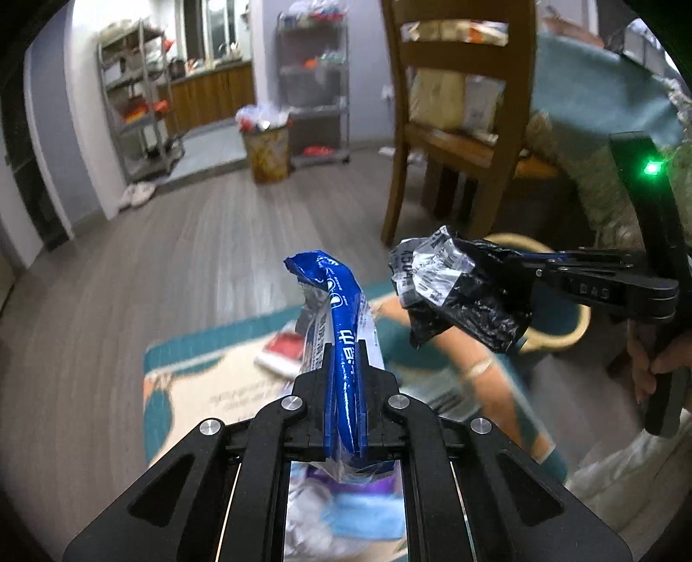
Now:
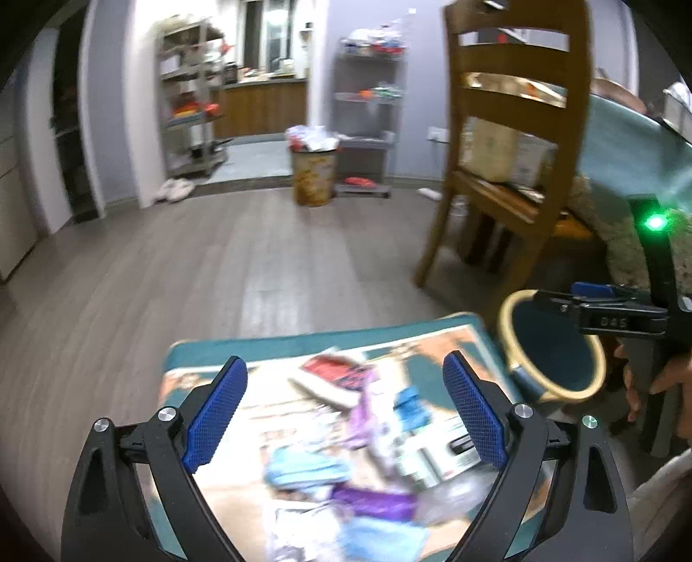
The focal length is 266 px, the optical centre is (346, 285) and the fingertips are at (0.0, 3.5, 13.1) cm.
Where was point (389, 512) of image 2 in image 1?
[370, 487]
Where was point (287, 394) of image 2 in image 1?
[254, 377]
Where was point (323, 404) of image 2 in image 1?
[290, 382]
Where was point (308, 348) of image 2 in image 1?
[270, 326]
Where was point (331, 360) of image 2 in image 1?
[291, 337]
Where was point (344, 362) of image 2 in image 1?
[304, 336]
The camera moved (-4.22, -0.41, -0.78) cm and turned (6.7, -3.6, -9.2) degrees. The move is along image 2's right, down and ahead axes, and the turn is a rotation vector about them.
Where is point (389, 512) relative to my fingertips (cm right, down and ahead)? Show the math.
In image 1: (370, 487)
Lens distortion: too large to triangulate
Depth ≈ 18.7 cm
Right of the camera ≈ 4.1 cm
Down from the camera ≈ 22.3 cm
From the fingertips = (right, down, depth) − fingertips = (4.1, 22.3, 18.7) − (0.0, 3.5, 13.1) = (4.1, 18.8, 5.6) cm
Between the fingers? no
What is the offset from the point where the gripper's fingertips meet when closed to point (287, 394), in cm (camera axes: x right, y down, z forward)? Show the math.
In image 1: (254, 377)
Lens distortion: too large to triangulate
Depth ≈ 31.9 cm
Right of the camera ≈ -7.7 cm
Down from the camera ≈ 14.1 cm
From the fingertips = (right, down, depth) − fingertips = (-7.7, 14.1, 31.9) − (0.0, 3.5, 13.1) = (-7.7, 10.6, 18.8) cm
Between the fingers? no
